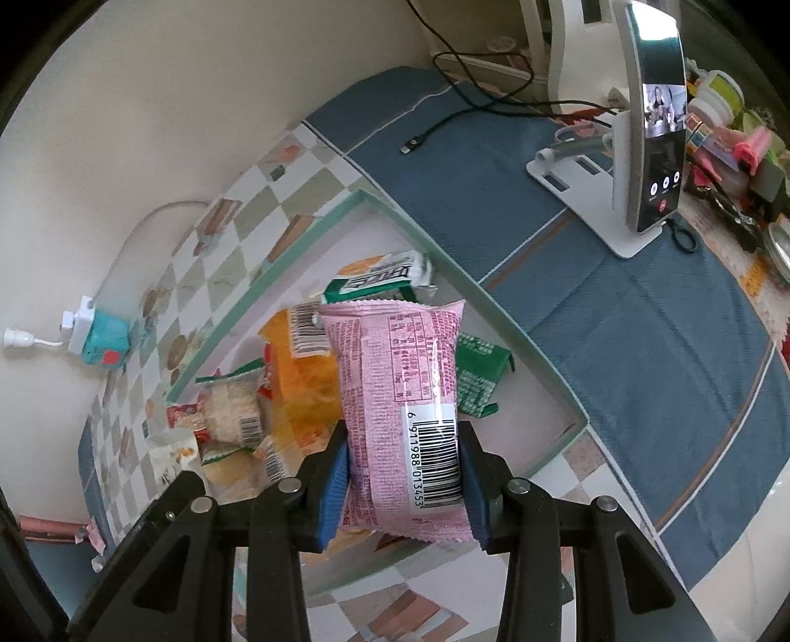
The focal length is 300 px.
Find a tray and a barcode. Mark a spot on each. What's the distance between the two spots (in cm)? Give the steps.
Tray: pixel (531, 349), depth ≈ 15.1 cm
Barcode: pixel (435, 458), depth ≈ 9.7 cm
Difference across the image ≈ 6.8 cm
Depth difference = 15.1 - 9.7 = 5.4 cm
Total distance = sqrt(difference across the image^2 + depth difference^2) = sqrt(6.8^2 + 5.4^2) = 8.7 cm
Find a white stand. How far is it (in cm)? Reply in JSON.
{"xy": [621, 177], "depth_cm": 12.3}
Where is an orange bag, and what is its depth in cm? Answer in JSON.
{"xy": [301, 376], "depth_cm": 16.4}
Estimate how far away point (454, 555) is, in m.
0.158
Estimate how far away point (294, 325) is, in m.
0.178
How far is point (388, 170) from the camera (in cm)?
25.3
